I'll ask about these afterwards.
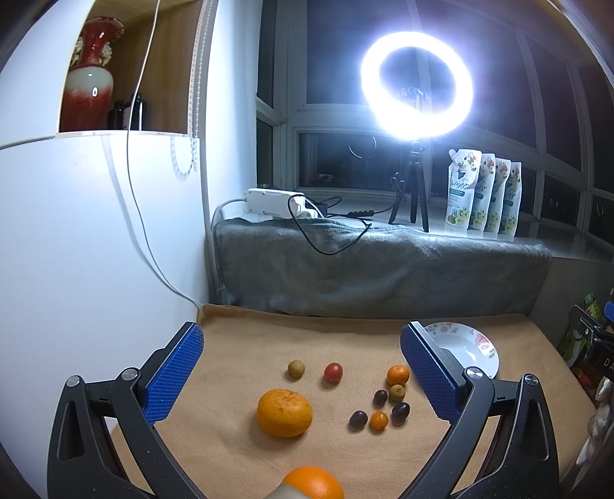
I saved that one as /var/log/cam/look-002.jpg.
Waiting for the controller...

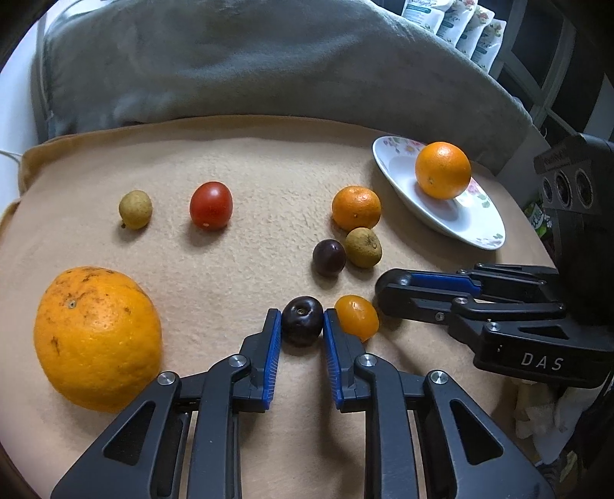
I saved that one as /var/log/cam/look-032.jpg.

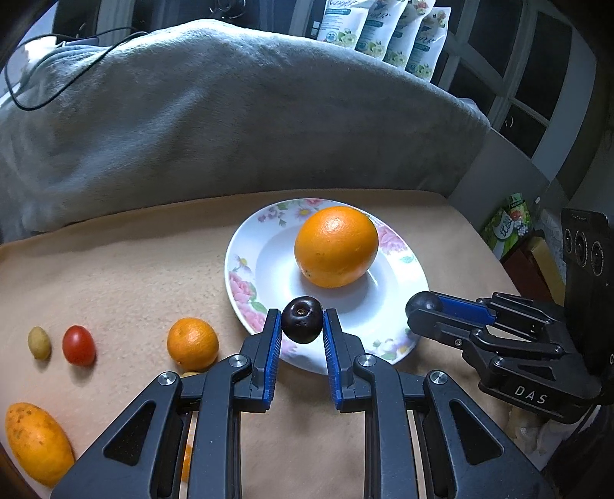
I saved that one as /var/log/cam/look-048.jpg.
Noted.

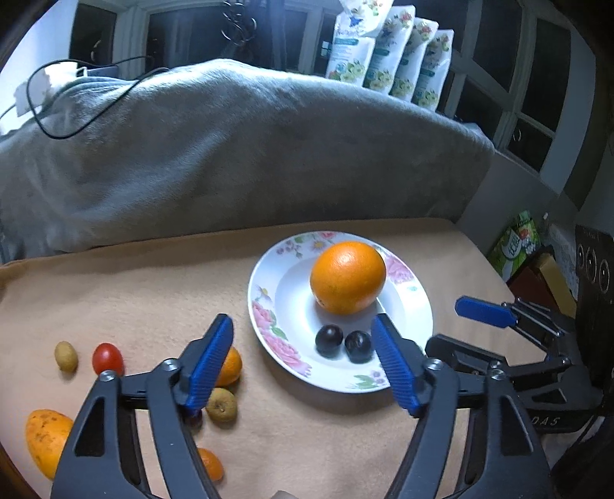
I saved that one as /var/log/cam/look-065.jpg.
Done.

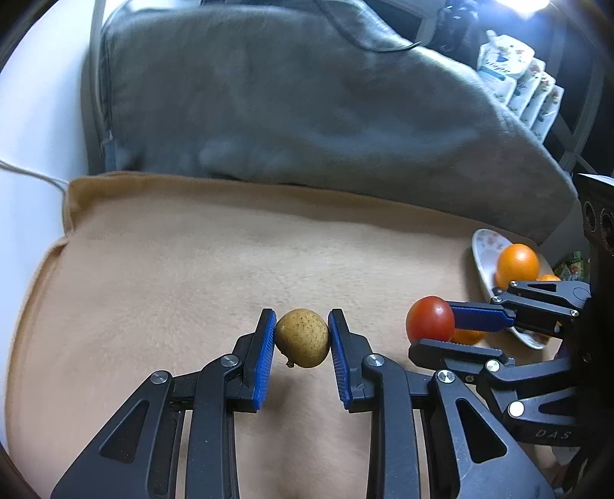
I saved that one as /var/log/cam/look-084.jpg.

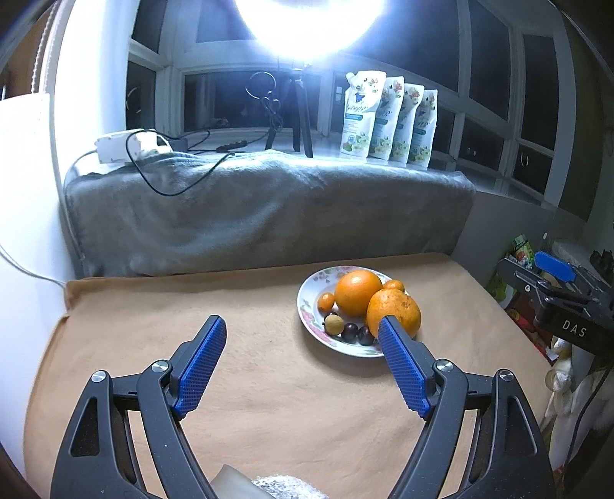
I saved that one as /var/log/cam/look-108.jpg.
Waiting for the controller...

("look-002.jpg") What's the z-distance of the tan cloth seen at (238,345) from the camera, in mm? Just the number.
411

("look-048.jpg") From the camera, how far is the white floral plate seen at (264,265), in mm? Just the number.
199

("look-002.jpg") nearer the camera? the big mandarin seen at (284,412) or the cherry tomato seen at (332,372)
big mandarin

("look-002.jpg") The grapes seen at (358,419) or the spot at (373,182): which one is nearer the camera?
grapes seen at (358,419)

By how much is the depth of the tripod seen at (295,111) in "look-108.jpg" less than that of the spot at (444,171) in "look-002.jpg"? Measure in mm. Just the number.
613

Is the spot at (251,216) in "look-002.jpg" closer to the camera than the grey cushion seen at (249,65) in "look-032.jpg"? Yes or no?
no

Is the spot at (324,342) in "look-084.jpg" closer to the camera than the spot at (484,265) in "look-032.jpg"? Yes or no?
yes

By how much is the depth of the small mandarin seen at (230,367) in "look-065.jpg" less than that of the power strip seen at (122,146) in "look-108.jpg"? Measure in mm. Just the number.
107

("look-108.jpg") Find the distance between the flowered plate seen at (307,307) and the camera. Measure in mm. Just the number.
322

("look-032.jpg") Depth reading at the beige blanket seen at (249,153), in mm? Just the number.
210

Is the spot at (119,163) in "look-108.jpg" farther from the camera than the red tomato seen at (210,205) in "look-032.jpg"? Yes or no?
yes

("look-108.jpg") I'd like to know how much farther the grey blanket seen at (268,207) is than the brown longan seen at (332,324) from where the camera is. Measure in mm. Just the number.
52

